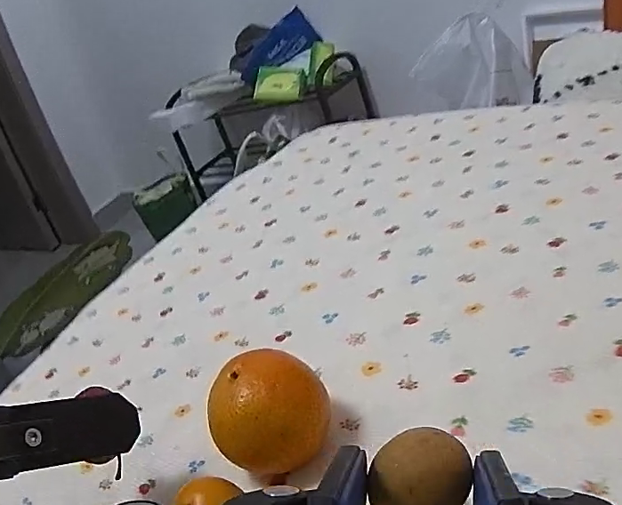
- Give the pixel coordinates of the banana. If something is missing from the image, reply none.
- none
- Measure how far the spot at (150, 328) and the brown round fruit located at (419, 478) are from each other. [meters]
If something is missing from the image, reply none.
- about 0.24 m
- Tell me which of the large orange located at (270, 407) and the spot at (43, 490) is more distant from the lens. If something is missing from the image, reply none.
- the spot at (43, 490)
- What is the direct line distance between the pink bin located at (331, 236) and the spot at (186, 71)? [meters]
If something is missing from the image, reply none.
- none
